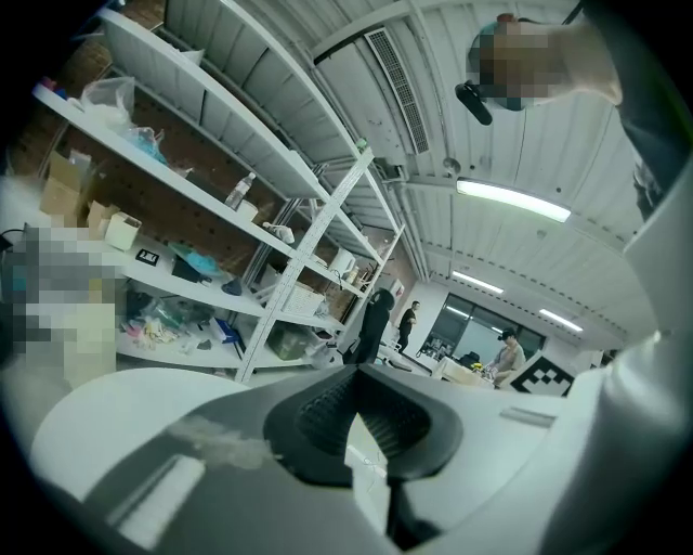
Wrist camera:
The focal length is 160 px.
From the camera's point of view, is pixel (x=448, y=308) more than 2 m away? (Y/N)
Y

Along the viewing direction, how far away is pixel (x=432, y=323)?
4.64 m

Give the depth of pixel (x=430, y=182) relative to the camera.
1.83 m

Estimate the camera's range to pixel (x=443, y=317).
4.63 m

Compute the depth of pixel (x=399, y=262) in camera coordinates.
3.65 m

